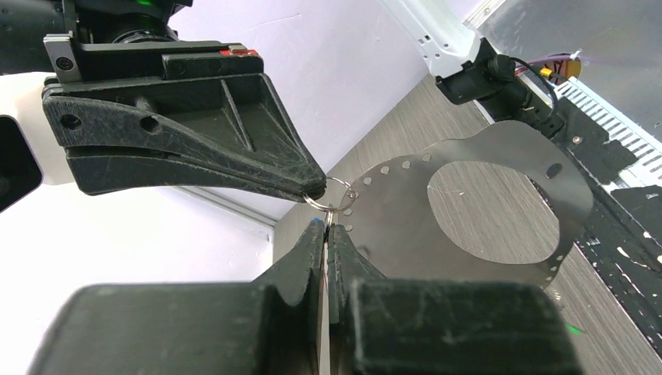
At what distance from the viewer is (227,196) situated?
3.487ft

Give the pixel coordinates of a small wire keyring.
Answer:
[332,194]

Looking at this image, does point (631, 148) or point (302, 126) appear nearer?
point (631, 148)

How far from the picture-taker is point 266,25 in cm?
72.5

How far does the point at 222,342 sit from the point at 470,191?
571 mm

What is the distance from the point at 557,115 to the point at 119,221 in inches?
36.74

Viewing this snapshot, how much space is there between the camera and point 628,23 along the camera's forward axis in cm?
45.7

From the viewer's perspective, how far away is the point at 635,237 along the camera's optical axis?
354mm

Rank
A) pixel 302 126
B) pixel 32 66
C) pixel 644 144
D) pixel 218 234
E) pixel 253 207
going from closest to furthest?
pixel 32 66, pixel 644 144, pixel 302 126, pixel 218 234, pixel 253 207

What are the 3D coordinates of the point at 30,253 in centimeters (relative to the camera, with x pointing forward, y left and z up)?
(67.2, 60.6, -12.8)

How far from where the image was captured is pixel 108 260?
75.8cm

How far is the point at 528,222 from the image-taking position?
17.79 inches

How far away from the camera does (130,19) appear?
22.2 centimetres

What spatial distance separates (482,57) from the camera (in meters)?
0.454

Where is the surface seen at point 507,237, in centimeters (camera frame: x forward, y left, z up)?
(46.7, -24.6, -6.6)

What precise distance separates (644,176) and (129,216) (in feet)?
3.241

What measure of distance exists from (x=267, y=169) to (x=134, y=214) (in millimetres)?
866

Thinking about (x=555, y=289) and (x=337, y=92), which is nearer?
(x=555, y=289)
